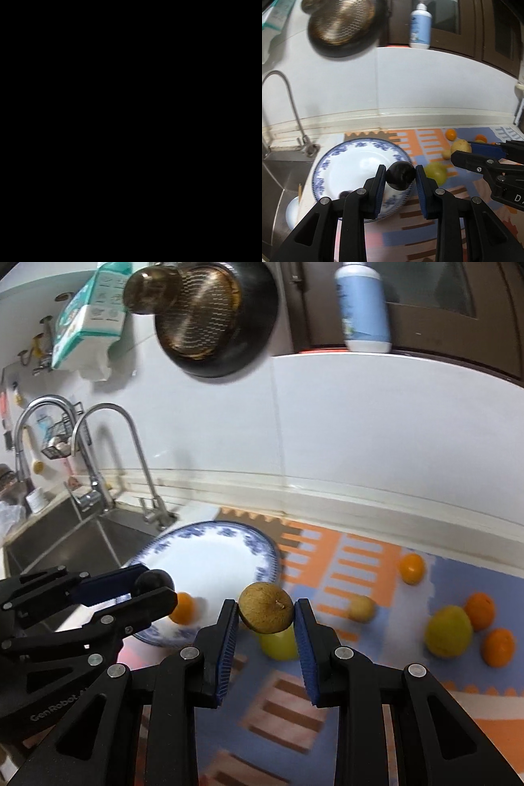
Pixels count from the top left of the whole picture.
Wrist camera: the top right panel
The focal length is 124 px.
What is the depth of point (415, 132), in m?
0.37
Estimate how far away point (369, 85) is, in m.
0.32
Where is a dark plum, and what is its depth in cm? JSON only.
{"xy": [401, 178], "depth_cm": 11.2}
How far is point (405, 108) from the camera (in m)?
0.38
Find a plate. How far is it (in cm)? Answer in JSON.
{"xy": [353, 161], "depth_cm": 26.8}
